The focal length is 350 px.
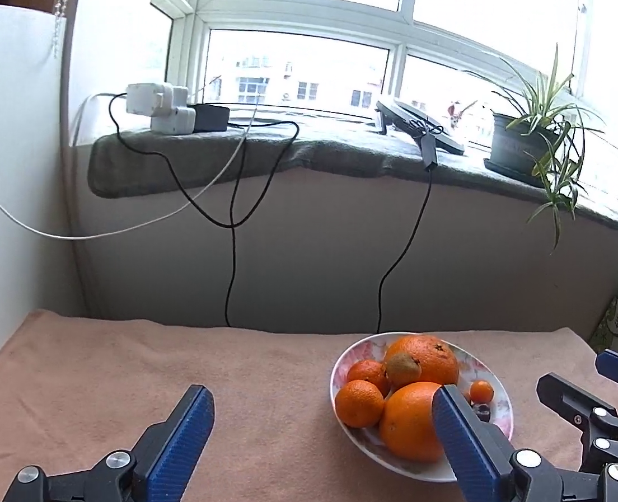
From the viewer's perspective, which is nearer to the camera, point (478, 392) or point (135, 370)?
point (478, 392)

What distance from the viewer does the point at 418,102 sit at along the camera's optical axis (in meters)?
1.174

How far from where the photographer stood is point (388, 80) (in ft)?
3.693

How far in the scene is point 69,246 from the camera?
453mm

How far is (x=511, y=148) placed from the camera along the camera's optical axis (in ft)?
1.778

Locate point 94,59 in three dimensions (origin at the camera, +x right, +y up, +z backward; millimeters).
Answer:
(-343, 321, -412)

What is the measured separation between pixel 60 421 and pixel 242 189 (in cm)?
35.0

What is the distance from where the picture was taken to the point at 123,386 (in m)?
0.275

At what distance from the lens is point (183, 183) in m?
0.438

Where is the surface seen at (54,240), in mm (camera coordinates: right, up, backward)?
(-373, 29, -406)

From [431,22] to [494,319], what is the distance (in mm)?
1104

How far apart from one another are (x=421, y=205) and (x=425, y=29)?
93.8 centimetres

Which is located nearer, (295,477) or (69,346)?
(295,477)

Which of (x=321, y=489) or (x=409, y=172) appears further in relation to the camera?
(x=409, y=172)

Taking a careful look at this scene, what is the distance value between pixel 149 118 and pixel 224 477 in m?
0.506

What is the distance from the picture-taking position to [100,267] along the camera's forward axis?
18.84 inches

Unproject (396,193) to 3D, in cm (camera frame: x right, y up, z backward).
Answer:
(12.3, 8.3, -47.7)

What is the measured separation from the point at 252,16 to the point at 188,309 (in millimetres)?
983

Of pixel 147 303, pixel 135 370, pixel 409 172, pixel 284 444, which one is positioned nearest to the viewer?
pixel 284 444

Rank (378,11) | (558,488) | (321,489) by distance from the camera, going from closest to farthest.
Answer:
1. (558,488)
2. (321,489)
3. (378,11)

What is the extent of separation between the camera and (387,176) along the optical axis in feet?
1.529

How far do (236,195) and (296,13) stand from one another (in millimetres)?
889

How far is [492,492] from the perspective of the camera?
2.09 inches
